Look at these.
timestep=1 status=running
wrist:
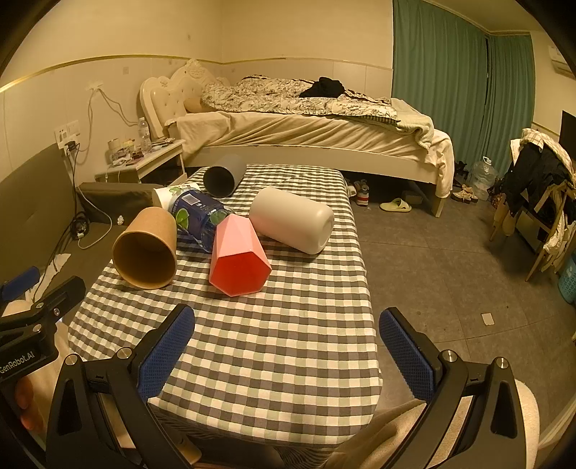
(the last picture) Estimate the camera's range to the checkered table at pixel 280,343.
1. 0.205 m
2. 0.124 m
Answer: 1. 0.205 m
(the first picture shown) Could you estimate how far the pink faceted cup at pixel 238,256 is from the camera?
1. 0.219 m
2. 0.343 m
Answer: 1. 0.219 m
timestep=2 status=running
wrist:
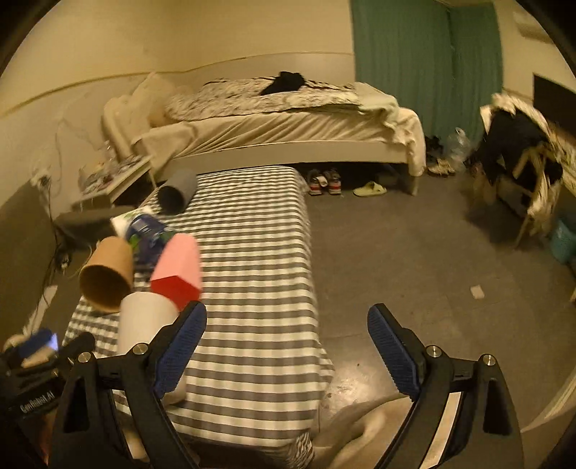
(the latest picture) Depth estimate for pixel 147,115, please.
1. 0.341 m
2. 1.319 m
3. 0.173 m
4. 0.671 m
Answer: 2. 1.319 m
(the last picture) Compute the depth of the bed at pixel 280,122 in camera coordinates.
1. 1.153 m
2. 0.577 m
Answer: 1. 1.153 m
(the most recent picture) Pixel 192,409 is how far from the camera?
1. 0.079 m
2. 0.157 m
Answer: 2. 0.157 m
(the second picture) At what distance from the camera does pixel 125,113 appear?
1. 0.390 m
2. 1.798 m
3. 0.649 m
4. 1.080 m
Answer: 4. 1.080 m
